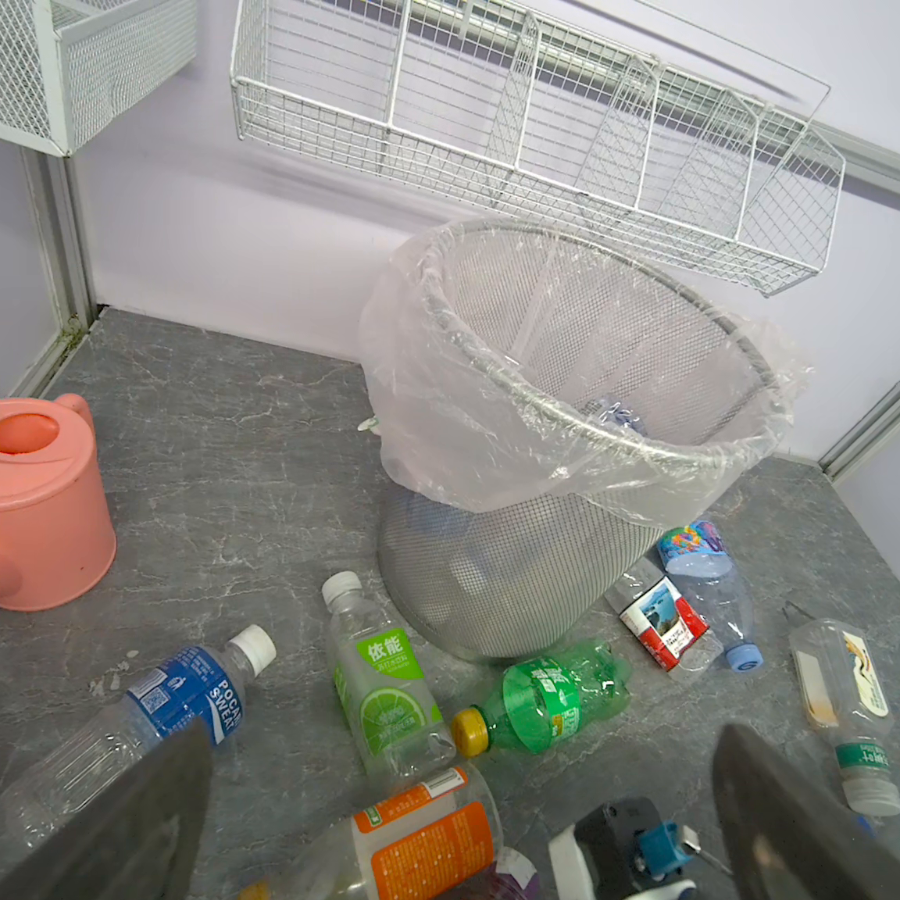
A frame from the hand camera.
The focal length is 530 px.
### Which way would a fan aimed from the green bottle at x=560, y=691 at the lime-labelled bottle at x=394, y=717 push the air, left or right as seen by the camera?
Left.

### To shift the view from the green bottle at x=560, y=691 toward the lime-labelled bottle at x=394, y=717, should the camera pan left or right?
Left.

